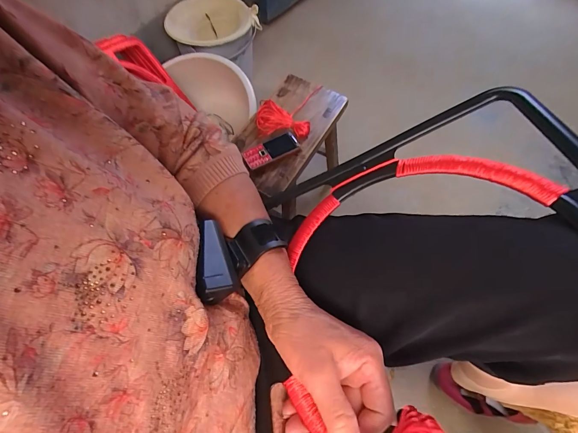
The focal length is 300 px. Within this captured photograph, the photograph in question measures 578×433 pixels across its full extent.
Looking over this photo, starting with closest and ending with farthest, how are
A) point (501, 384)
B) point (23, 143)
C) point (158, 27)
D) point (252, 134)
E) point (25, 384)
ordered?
point (25, 384), point (23, 143), point (501, 384), point (252, 134), point (158, 27)

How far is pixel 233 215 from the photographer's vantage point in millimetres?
296

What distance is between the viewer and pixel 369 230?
32.2 centimetres

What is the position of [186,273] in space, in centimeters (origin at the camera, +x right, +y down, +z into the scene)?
(-7.5, 4.2, 22.1)

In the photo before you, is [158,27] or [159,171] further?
[158,27]

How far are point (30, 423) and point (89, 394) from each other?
0.093 ft

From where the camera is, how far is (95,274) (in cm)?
17.6

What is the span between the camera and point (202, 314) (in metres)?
0.226

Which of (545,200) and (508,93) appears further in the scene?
(508,93)

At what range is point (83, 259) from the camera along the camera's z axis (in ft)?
0.572

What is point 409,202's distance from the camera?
31.0 cm

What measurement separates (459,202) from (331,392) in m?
0.200

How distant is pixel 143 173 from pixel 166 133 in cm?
6.8

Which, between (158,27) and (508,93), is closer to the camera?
(508,93)

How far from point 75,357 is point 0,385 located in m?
0.032

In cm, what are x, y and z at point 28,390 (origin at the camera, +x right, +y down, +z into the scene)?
(-12.1, 8.1, 14.0)

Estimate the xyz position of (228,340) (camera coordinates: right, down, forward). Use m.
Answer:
(-0.052, 0.107, 0.260)

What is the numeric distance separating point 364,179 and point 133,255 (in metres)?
0.233

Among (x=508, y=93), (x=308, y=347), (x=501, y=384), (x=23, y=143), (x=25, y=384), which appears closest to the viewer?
(x=25, y=384)

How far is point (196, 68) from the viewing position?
95.5cm

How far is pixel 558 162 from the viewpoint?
304mm

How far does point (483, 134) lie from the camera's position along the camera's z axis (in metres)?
0.308

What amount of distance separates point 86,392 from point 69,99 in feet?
0.586
